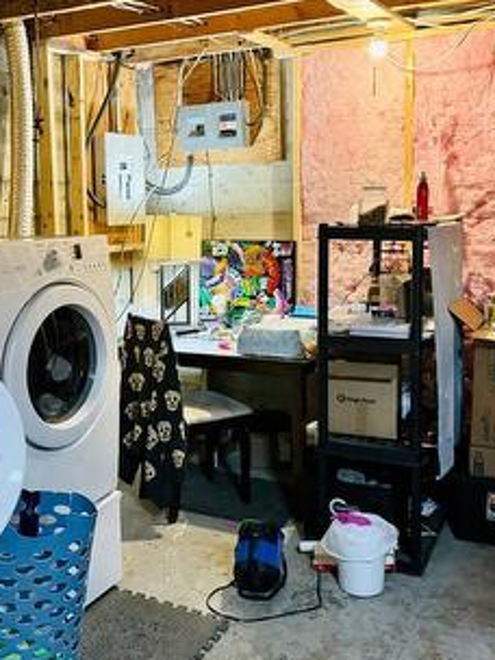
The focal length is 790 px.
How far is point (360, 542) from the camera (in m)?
2.672
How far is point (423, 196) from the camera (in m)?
3.230
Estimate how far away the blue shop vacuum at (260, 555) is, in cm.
268.6
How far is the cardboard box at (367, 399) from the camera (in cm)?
291.4
